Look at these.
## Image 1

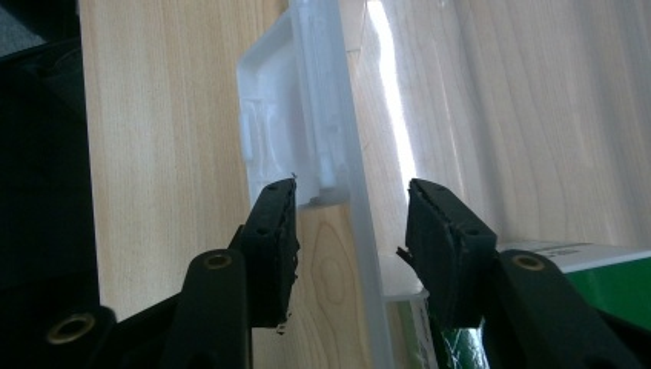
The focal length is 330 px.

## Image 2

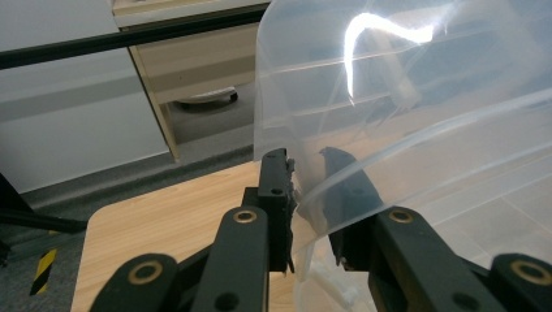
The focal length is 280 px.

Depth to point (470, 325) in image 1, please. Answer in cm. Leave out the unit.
7.7
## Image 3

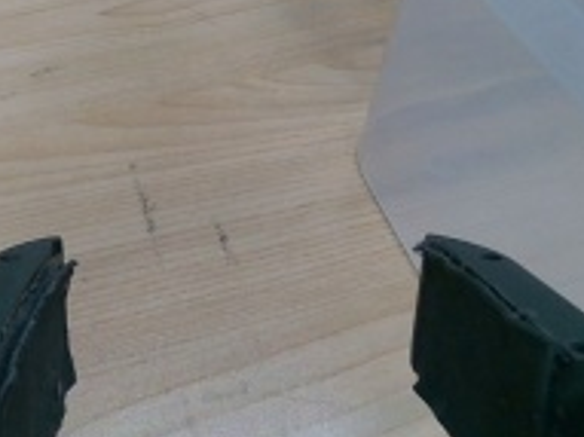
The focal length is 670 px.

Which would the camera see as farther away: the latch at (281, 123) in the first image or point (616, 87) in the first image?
point (616, 87) in the first image
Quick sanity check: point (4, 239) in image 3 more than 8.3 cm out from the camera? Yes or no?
yes
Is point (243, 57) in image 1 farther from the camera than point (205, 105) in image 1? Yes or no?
no
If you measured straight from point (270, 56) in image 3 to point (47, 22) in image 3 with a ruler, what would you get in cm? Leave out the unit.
9.1
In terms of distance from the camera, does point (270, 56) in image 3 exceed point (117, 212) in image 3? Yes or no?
yes
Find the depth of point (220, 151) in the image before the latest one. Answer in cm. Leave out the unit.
153.7
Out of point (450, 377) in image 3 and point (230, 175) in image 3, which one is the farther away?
point (230, 175) in image 3
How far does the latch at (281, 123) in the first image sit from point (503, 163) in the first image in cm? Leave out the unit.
12.9
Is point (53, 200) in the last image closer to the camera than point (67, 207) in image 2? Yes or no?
yes
